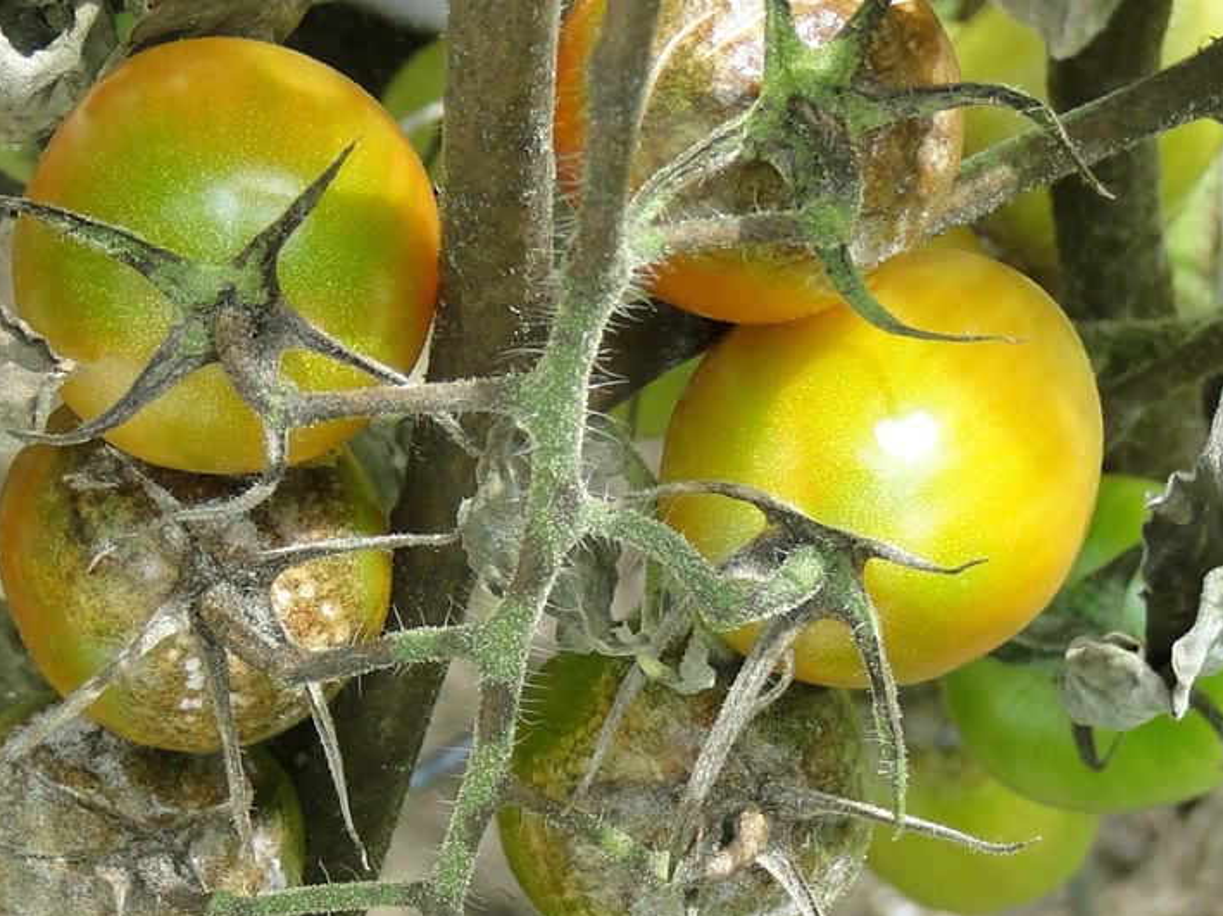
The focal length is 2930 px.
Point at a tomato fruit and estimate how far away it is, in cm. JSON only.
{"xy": [906, 454], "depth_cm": 30.7}
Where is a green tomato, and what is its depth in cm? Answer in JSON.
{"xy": [206, 206], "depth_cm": 29.3}
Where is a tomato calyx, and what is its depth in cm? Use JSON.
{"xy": [216, 319], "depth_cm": 26.8}
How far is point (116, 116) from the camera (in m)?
0.294
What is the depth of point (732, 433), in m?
0.312
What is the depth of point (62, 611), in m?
0.312
